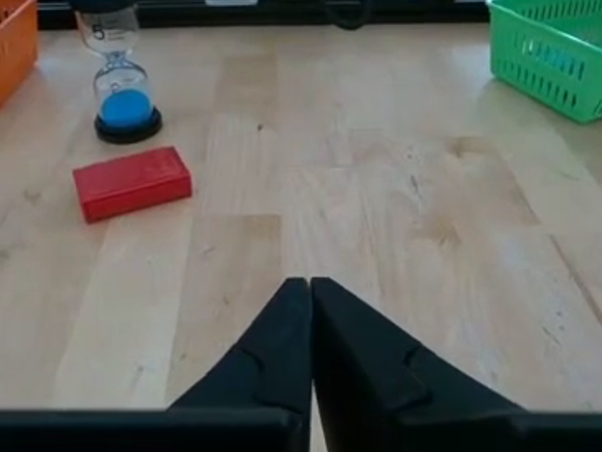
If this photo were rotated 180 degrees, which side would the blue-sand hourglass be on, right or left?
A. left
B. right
B
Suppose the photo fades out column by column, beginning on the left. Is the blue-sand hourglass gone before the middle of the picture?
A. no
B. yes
B
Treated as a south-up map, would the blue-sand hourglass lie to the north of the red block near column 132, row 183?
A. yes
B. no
B
